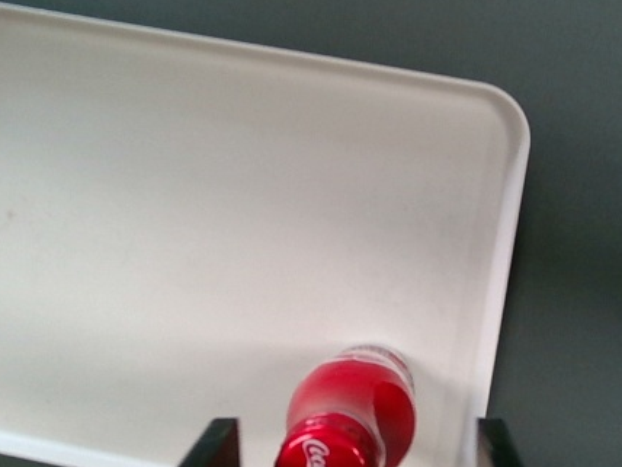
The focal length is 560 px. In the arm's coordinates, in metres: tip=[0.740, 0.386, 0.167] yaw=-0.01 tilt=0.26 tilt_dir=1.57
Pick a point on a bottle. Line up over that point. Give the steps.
Bottle: pixel (352, 408)
Going straight down, the gripper lands at: (354, 431)
Offset right in the image ≈ -0.001 m
Offset up in the image ≈ 0.005 m
Image right, in the arm's axes = (cos(yaw), sin(yaw)) = (cos(-0.01), sin(-0.01)) = (1.000, -0.010)
Image up, in the arm's axes = (-sin(yaw), cos(yaw)) = (0.010, 1.000)
Move = offset right × image right + offset up × image up = -0.001 × (1.000, -0.010) + 0.005 × (0.010, 1.000) = (-0.001, 0.005) m
Target = tip + move = (0.740, 0.386) + (-0.001, 0.005) = (0.739, 0.391) m
Distance to move = √((-0.001)² + 0.005²) = 0.005 m
Lined up already (within 0.02 m)? 0.005 < 0.02, so yes
